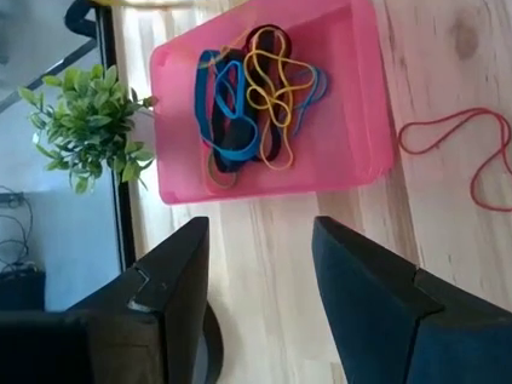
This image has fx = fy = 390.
Query: Horizontally speaking, would a leftward step take the gripper toward the small plant at (86, 124)? Return JSON.
Result: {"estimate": true}
Query: In this photo, is the gripper on the left or the right side of the pink bin at (317, 6)? Return JSON.
Result: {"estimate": "left"}
Query: Which way in the image should the gripper move, vertically, to close in on the pink bin at (317, 6)? Reply with up or down. Return JSON.
Result: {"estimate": "up"}
